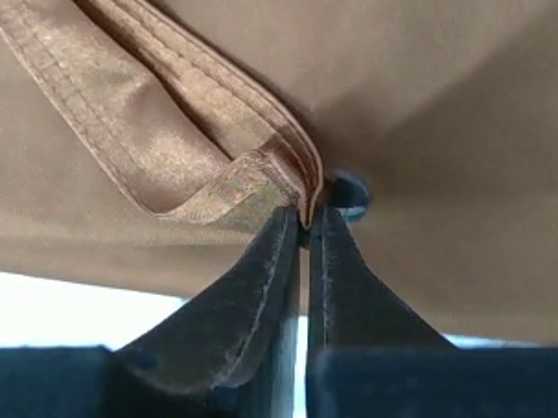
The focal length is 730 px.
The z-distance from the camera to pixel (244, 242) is 17.7 centimeters.
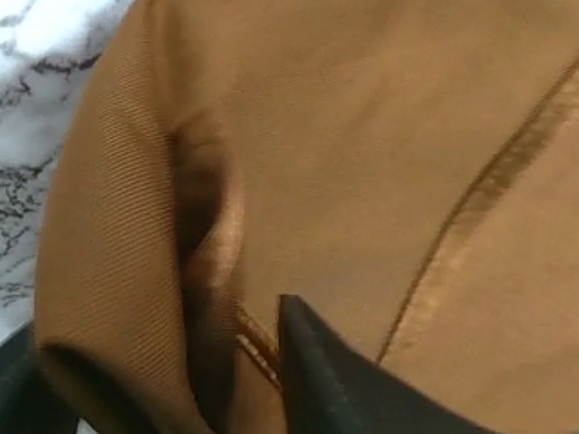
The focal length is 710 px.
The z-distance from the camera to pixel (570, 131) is 18.1 centimeters.
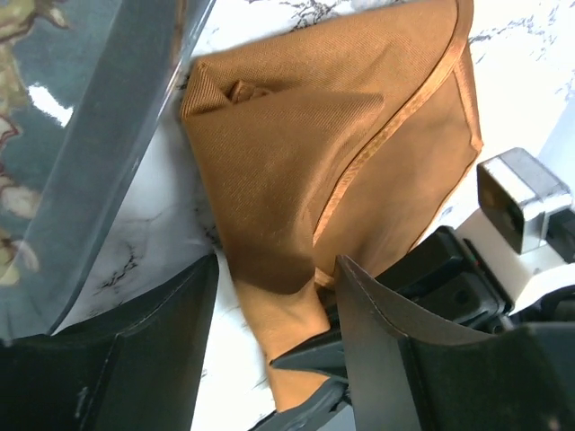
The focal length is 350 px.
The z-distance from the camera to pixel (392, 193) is 23.8 centimeters.
